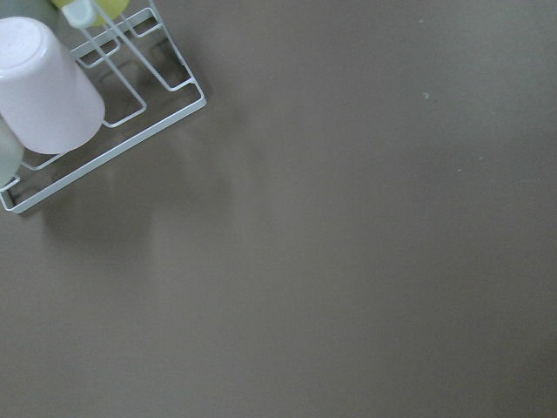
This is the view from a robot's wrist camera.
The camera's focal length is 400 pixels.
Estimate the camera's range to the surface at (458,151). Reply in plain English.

406 mm or so.

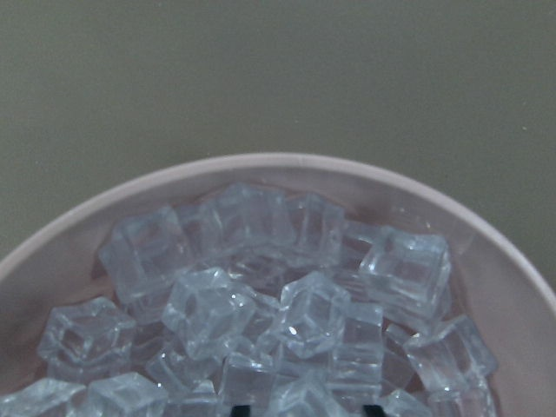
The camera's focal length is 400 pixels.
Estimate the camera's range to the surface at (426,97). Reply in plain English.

212 mm or so.

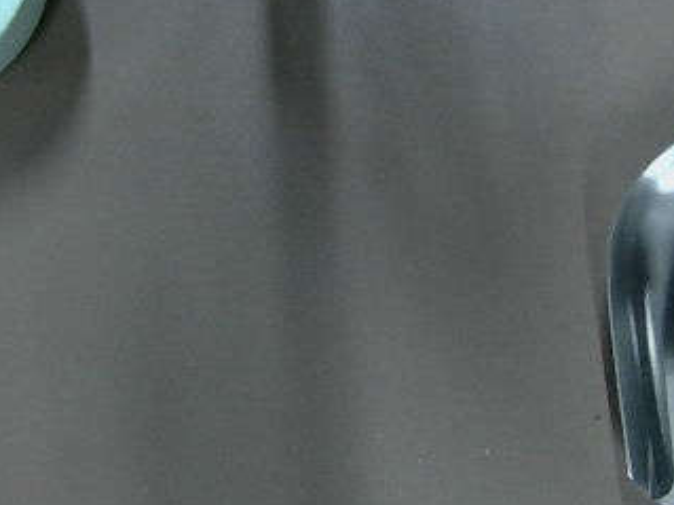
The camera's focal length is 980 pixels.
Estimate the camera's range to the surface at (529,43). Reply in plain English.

404 mm or so.

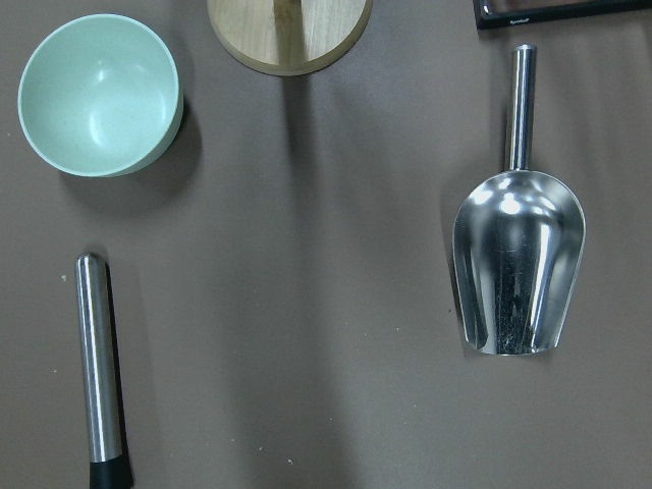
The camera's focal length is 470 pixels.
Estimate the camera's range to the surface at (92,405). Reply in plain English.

388 mm or so.

